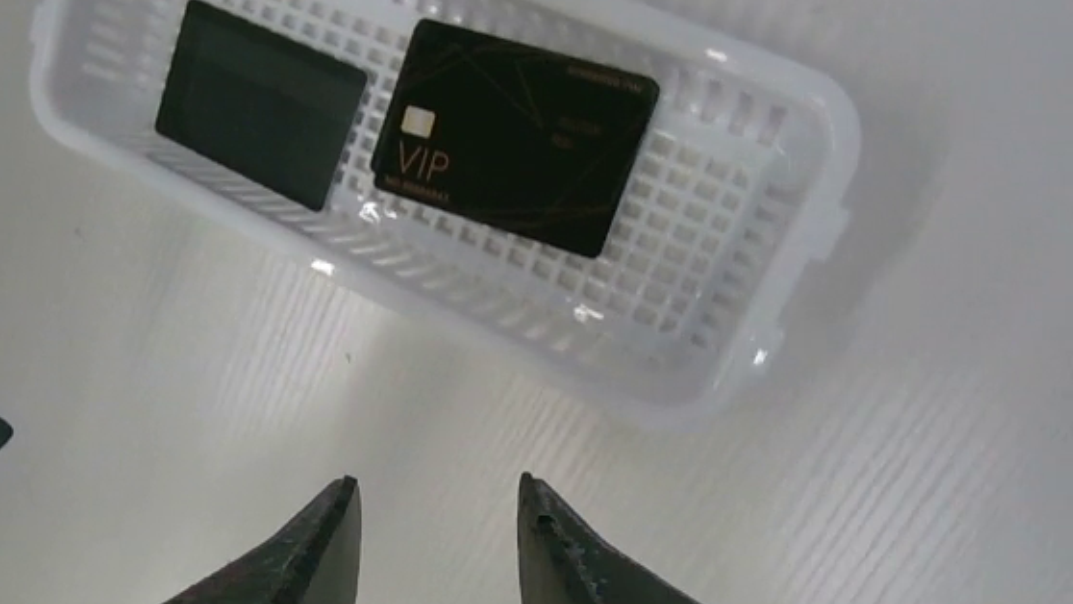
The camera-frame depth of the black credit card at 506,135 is 0.249m.
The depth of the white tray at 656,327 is 0.251m.
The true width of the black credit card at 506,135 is 0.058m.
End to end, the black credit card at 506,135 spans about 0.085m.
